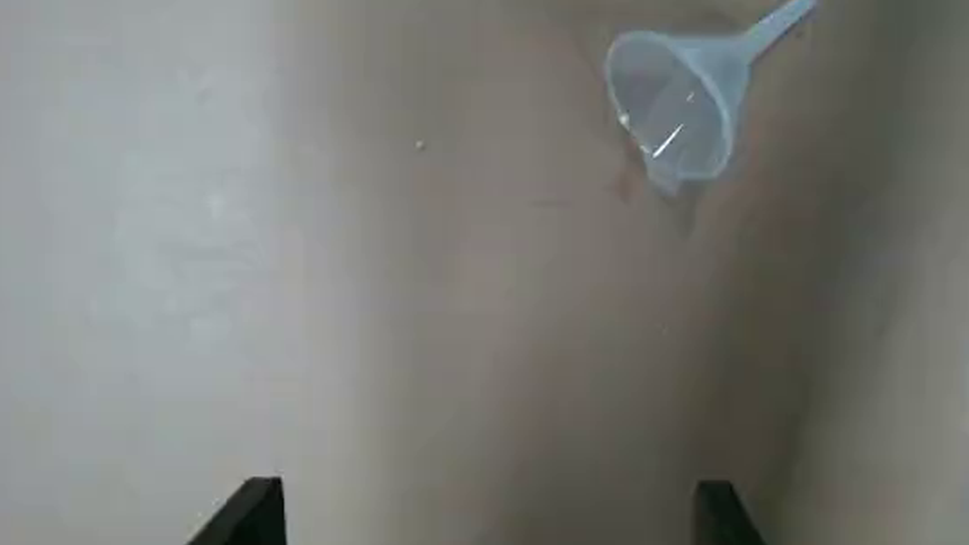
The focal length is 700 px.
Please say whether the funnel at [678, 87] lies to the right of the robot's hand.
Yes
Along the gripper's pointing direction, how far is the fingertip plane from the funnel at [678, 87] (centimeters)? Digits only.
27.5
